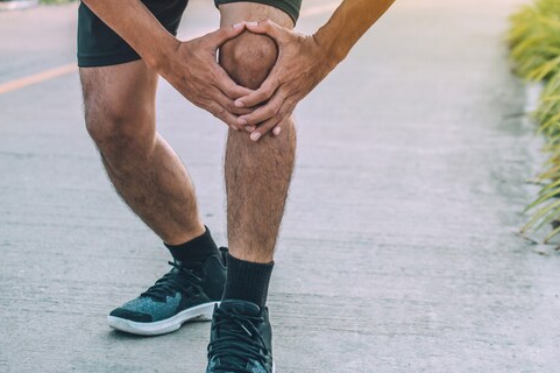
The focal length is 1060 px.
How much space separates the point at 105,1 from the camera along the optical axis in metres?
2.66

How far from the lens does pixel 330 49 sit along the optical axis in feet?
8.69

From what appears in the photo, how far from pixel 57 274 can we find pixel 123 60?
3.22 feet

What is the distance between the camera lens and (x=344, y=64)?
29.4 ft

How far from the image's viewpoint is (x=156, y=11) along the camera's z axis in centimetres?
295

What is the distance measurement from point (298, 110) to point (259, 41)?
4.27 m

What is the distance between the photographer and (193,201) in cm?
319

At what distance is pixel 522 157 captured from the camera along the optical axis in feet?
18.1

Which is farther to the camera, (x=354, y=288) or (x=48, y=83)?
(x=48, y=83)

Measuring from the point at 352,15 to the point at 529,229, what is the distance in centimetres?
192

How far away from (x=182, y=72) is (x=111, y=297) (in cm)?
104

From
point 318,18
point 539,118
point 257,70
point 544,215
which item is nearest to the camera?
point 257,70

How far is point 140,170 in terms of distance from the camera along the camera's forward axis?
10.1 feet

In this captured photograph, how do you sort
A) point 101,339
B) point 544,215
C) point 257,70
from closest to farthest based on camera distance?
1. point 257,70
2. point 101,339
3. point 544,215

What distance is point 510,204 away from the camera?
4.66 metres

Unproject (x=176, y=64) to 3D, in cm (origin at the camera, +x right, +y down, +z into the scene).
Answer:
(-26, -30, 262)

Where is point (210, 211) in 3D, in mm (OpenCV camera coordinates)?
(-297, 106, 4522)

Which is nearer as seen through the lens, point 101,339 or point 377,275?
point 101,339

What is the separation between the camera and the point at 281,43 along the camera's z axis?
2.57 m

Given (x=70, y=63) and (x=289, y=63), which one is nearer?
(x=289, y=63)

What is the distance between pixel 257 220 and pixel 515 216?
2074 millimetres

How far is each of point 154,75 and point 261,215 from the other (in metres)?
0.60

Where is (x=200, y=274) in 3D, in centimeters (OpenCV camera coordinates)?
(-24, 27, 322)
